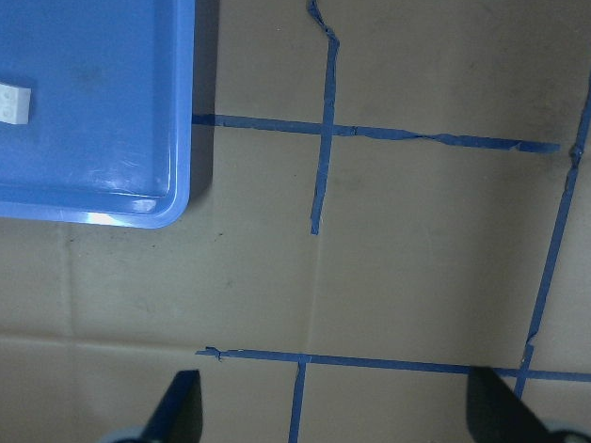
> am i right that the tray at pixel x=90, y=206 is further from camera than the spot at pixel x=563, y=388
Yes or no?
No
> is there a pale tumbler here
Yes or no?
No
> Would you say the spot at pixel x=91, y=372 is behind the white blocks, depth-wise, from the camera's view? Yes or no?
Yes
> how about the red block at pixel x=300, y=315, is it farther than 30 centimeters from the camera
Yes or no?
Not in this picture
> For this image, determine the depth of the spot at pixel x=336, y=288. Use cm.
Around 44.7 centimeters
